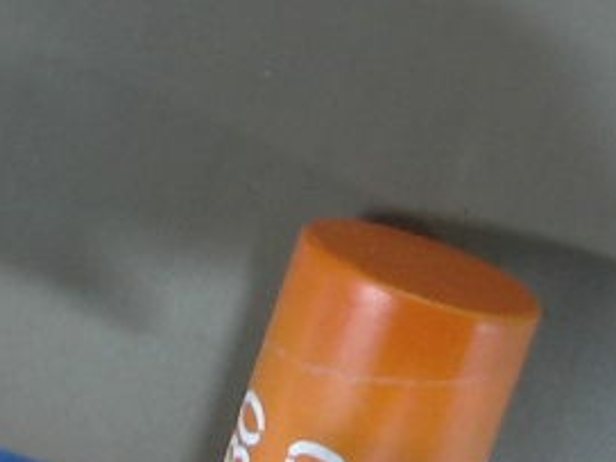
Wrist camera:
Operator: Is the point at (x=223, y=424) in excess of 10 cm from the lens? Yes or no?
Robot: Yes
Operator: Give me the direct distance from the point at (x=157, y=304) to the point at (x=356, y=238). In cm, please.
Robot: 4.7
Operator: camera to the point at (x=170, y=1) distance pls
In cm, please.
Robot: 20.2
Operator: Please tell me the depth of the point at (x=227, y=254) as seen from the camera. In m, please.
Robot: 0.215
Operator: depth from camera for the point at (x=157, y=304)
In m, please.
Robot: 0.217
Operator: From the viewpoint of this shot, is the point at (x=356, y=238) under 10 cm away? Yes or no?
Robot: No
